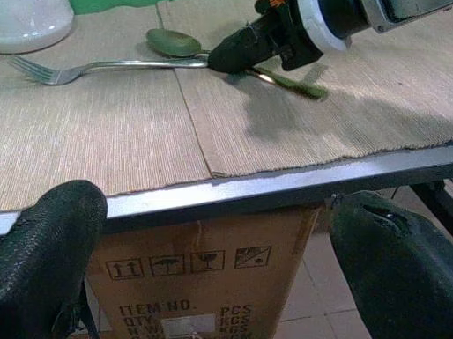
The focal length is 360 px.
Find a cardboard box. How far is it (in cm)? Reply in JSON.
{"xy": [192, 284], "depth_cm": 55.6}
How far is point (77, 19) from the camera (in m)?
0.443
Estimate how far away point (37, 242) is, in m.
0.067
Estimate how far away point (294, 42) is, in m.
0.262
